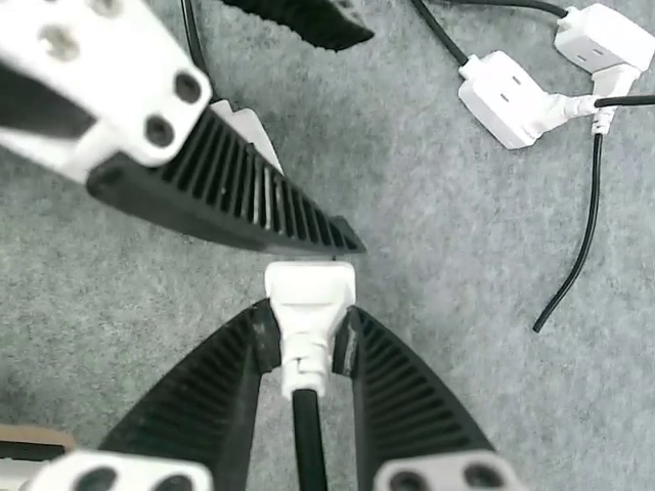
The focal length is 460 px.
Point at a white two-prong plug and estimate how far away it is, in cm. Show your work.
Position in the image: (309, 286)
Edges: (310, 262), (310, 389)
Apparent span = 389 - 262 = 127 px
Real span ≈ 3.4 cm
Depth = focal length · real span / apparent span = 460 · 3.4 / 127 = 12.3 cm
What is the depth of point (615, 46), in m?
0.283
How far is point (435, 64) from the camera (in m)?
0.279
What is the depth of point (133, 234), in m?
0.222
